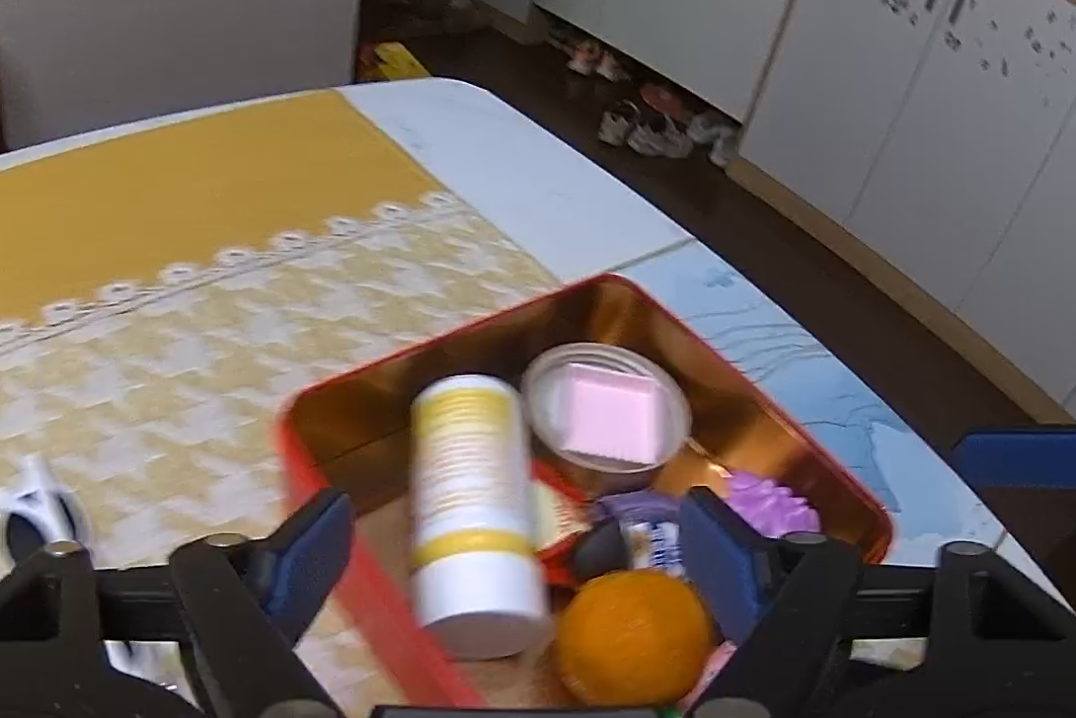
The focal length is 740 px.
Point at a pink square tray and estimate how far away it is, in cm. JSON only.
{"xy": [608, 422], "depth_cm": 31.7}
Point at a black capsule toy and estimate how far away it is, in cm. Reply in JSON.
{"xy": [598, 554], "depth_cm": 26.6}
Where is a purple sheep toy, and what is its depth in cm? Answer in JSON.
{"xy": [766, 501], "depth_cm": 27.3}
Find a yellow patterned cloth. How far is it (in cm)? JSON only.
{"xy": [31, 377], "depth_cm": 30.5}
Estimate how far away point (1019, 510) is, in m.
1.36
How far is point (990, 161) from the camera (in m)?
1.51
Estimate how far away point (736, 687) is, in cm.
6.2
